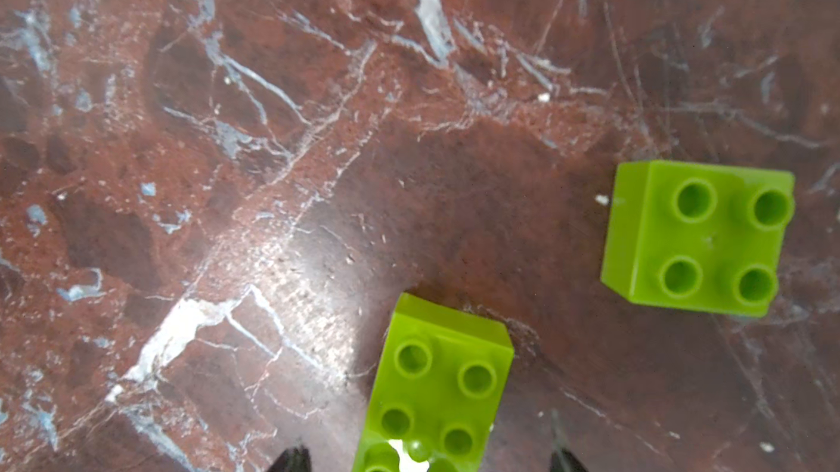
Using top-left origin pixel coordinates, which of the square lime-green studded brick @ (694, 238) or the long lime-green studded plastic brick @ (424, 447) has the minimum vertical coordinate?
Answer: The square lime-green studded brick
A lid slides in horizontally and hides the square lime-green studded brick @ (694, 238) only after hiding the long lime-green studded plastic brick @ (424, 447). From which side of the image does it enter: right or left?
Answer: Left
If paper is unrolled rightward across the image from beyond both, which of the long lime-green studded plastic brick @ (424, 447) or the square lime-green studded brick @ (694, 238) vanishes under it first?
Answer: The long lime-green studded plastic brick
